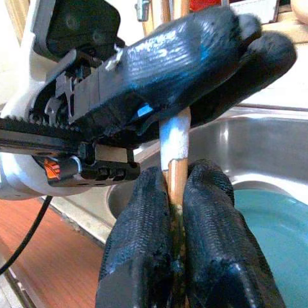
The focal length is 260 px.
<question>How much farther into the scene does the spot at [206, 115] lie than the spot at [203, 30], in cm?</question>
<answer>4.2 cm</answer>
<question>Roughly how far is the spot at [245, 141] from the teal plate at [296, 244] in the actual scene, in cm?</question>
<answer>22.5 cm</answer>
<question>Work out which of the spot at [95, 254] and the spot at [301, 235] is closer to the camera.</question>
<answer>The spot at [95, 254]</answer>
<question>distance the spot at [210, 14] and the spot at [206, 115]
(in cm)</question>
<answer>4.6 cm</answer>
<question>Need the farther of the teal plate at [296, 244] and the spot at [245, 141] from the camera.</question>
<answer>The spot at [245, 141]</answer>
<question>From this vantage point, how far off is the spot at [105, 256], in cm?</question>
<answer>6.3 cm</answer>
